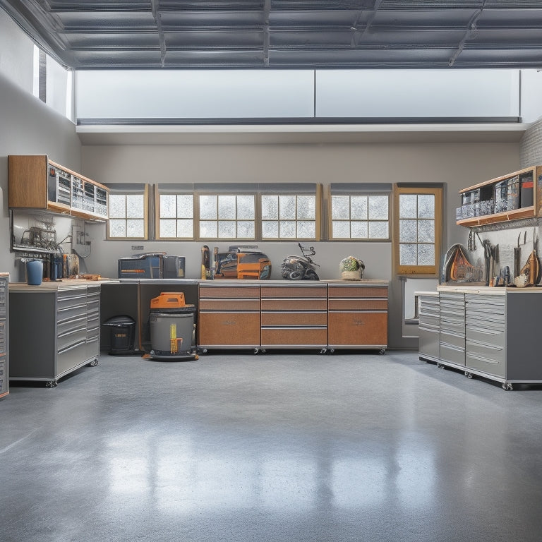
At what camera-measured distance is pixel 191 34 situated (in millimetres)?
4270

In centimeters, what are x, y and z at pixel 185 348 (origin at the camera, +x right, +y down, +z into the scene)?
(-110, 101, 659)

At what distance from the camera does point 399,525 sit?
7.12 ft

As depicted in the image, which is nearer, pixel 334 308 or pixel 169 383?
pixel 169 383

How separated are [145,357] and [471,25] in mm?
5203

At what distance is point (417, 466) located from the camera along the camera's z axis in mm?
2852

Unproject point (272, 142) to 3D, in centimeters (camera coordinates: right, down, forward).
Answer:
(2, -194, 768)

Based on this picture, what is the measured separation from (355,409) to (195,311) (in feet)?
11.1

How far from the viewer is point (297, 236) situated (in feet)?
25.6

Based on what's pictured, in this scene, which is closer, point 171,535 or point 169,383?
point 171,535

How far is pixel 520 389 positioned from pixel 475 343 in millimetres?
657

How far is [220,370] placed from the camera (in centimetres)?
586

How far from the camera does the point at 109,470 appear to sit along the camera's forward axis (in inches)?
109

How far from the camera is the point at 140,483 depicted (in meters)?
2.61

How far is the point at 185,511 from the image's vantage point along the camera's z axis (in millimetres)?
2285

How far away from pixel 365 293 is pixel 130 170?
157 inches

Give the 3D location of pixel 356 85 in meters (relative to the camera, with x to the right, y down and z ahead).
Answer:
(1.26, -2.73, 7.50)

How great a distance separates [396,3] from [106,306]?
227 inches

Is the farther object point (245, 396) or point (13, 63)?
point (13, 63)

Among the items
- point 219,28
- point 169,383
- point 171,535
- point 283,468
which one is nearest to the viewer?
point 171,535

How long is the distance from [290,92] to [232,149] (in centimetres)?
120

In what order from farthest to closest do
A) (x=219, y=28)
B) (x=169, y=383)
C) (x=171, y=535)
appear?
(x=169, y=383)
(x=219, y=28)
(x=171, y=535)

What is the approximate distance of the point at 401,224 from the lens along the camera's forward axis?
780cm
